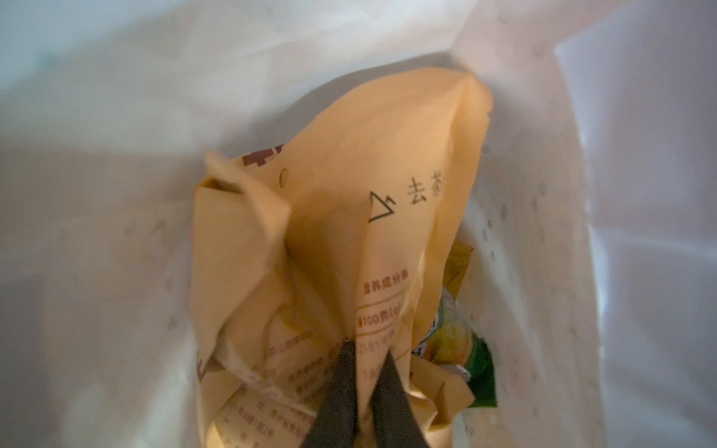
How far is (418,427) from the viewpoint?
0.058m

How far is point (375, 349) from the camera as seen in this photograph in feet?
0.242

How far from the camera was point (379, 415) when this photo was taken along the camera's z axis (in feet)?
0.209

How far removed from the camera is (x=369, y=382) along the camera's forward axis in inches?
2.84
